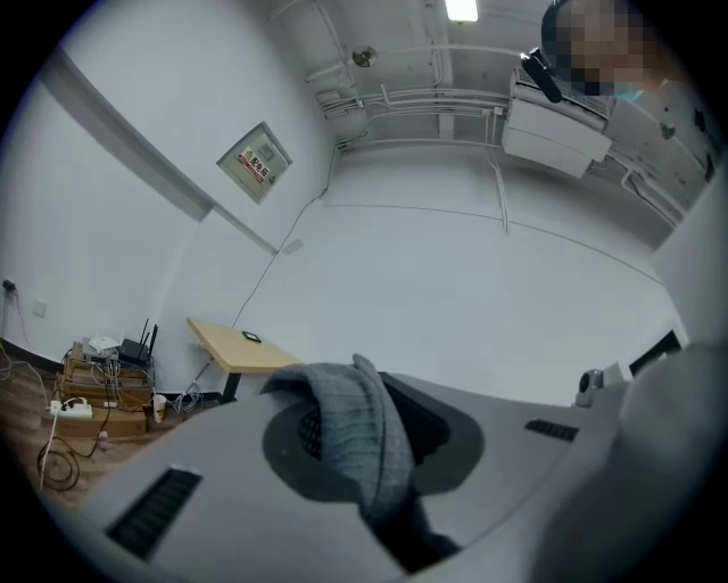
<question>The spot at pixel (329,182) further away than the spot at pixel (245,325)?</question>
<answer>Yes</answer>
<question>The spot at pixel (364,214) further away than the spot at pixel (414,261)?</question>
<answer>Yes</answer>
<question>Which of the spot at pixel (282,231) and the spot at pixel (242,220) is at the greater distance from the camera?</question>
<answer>Comparing the spot at pixel (282,231) with the spot at pixel (242,220), the object at greater depth is the spot at pixel (282,231).</answer>
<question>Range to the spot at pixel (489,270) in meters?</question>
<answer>Measured from the camera, the spot at pixel (489,270) is 0.91 metres away.</answer>
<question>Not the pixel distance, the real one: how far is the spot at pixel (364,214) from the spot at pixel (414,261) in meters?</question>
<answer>The straight-line distance between the spot at pixel (364,214) and the spot at pixel (414,261) is 0.59 metres.</answer>
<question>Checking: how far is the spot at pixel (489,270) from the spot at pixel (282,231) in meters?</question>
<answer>Taking depth into account, the spot at pixel (489,270) and the spot at pixel (282,231) are 1.55 metres apart.</answer>
